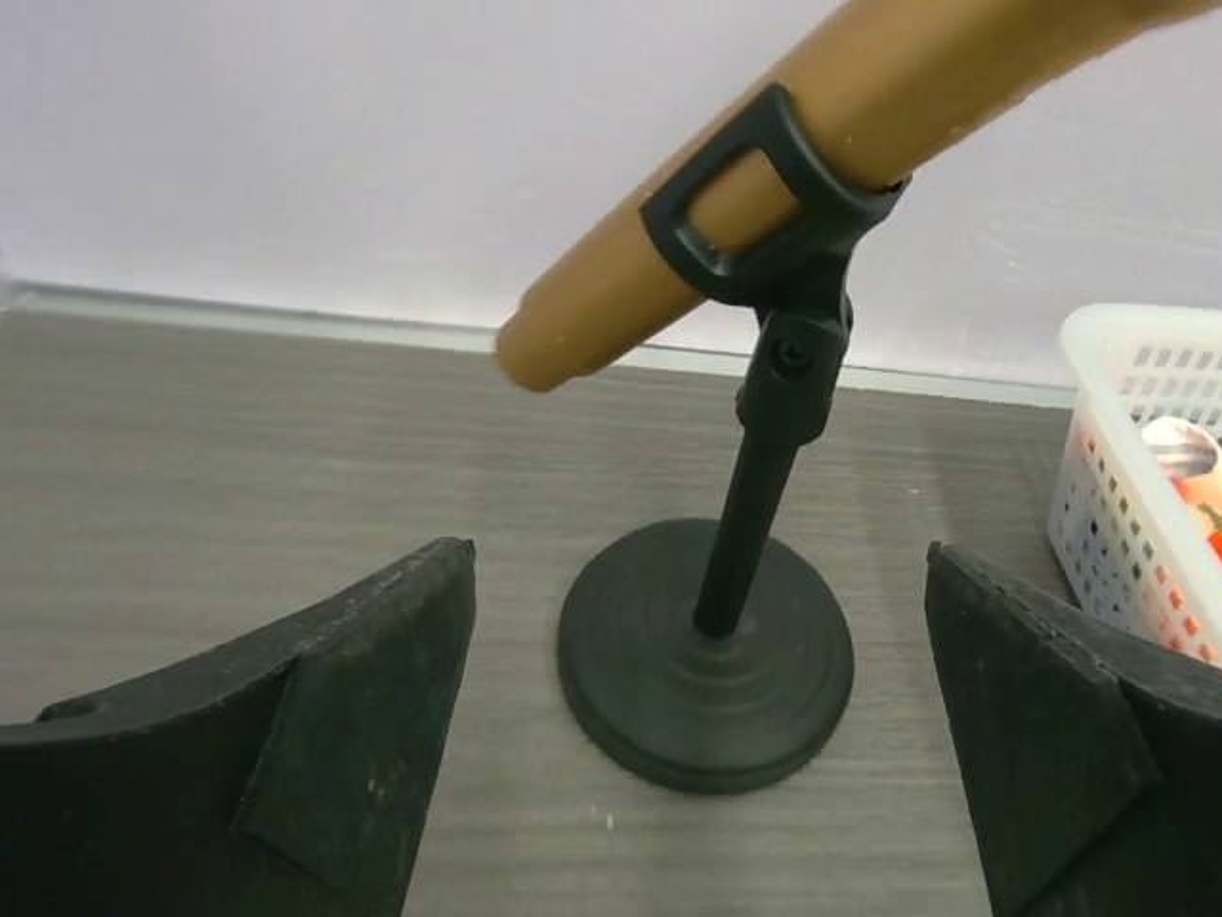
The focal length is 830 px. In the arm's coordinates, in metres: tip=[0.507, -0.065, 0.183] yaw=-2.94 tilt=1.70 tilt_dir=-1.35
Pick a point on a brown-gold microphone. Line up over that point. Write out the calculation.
Brown-gold microphone: at (833, 151)
Where the gripper would land: (617, 890)
Error right in the image: about 0.016 m
Error up in the image: about 0.060 m
Image right, in the arm's axes = (cos(yaw), sin(yaw)) = (cos(-2.94), sin(-2.94)) = (-0.980, -0.200)
Image up, in the arm's axes = (-sin(yaw), cos(yaw)) = (0.200, -0.980)
Move = error right * image right + error up * image up = 0.016 * (-0.980, -0.200) + 0.060 * (0.200, -0.980) = (-0.004, -0.062) m
Target = tip + move = (0.507, -0.065) + (-0.004, -0.062) = (0.503, -0.127) m
Distance to move = sqrt((-0.004)^2 + (-0.062)^2) = 0.062 m
Lined up to begin with (within 0.02 m)? 0.062 >= 0.02, so no
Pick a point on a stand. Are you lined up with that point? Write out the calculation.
Stand: at (707, 660)
Where the gripper would land: (617, 890)
Error right in the image: about 0.025 m
Error up in the image: about 0.072 m
Image right, in the arm's axes = (cos(yaw), sin(yaw)) = (cos(-2.94), sin(-2.94)) = (-0.980, -0.200)
Image up, in the arm's axes = (-sin(yaw), cos(yaw)) = (0.200, -0.980)
Move = error right * image right + error up * image up = 0.025 * (-0.980, -0.200) + 0.072 * (0.200, -0.980) = (-0.010, -0.076) m
Target = tip + move = (0.507, -0.065) + (-0.010, -0.076) = (0.497, -0.141) m
Distance to move = sqrt((-0.010)^2 + (-0.076)^2) = 0.077 m
Lined up (within 0.02 m)? 0.077 >= 0.02, so no
